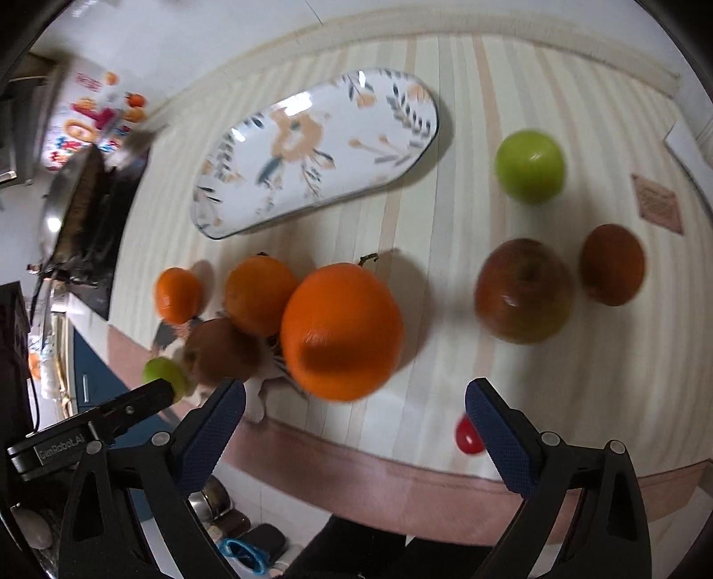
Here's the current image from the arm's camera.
Depth to the spot at (524, 290), please.
12 cm
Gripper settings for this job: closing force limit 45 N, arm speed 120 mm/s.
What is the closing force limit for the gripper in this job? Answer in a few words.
45 N
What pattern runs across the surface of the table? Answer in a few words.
light and tan stripes
I'd like the distance from the camera to the big orange at (341, 332).
14 cm
Roughly how far is the big orange at (341, 332) from the spot at (524, 290) in the actual scene?
10 cm
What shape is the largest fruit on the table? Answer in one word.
Round
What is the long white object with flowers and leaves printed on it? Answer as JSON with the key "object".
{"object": "serving tray"}
How far away does the spot at pixel (346, 341) sit from the point where this was shot?
14 cm
